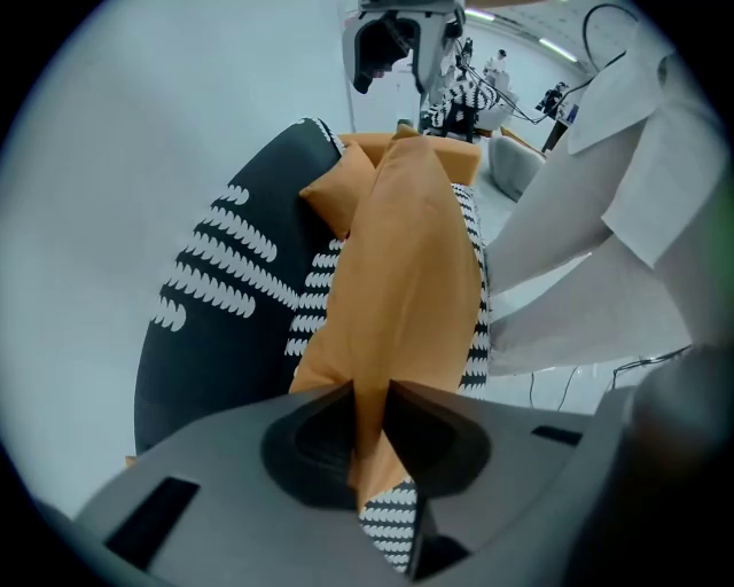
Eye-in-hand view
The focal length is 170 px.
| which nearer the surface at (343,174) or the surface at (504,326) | surface at (504,326) |
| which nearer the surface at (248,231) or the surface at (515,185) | surface at (248,231) |
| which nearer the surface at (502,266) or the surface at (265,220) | surface at (265,220) |
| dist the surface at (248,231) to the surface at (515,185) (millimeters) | 1680 |
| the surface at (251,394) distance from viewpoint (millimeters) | 322 |
